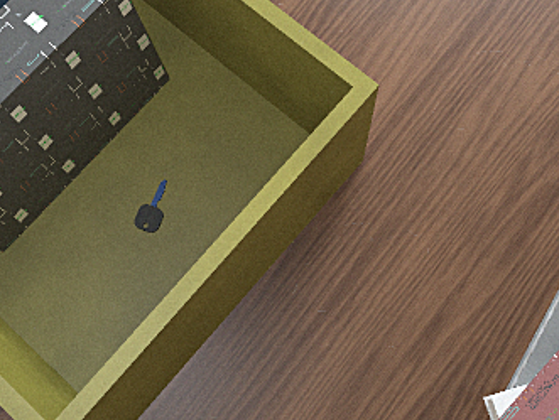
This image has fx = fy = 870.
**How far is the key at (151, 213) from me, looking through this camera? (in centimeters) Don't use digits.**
Seventy-two centimetres

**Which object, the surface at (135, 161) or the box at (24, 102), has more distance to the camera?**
The surface at (135, 161)

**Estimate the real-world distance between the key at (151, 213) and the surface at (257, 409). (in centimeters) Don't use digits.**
Eighteen centimetres

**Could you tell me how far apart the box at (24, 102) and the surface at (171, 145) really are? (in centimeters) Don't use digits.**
Sixteen centimetres

